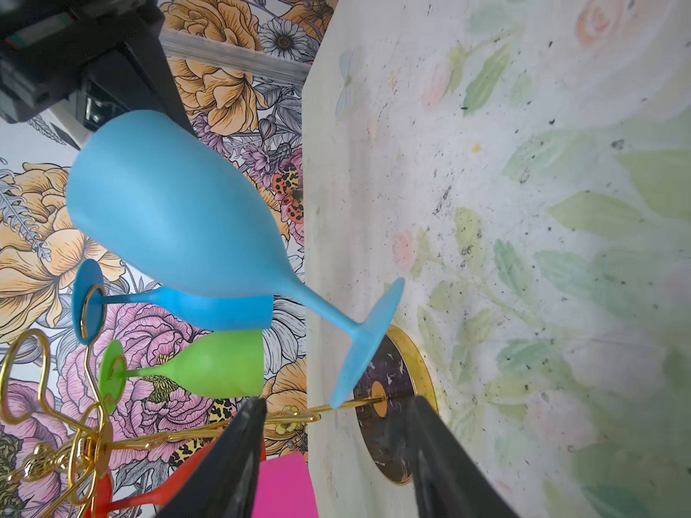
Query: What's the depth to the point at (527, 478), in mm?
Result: roughly 206 mm
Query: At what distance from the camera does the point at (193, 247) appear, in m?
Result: roughly 0.143 m
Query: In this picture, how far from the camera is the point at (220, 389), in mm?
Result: roughly 349 mm
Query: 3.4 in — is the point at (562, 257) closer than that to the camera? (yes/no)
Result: no
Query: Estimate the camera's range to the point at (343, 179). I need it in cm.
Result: roughly 49.9 cm
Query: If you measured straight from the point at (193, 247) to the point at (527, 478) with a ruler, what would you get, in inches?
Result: roughly 10.0 in
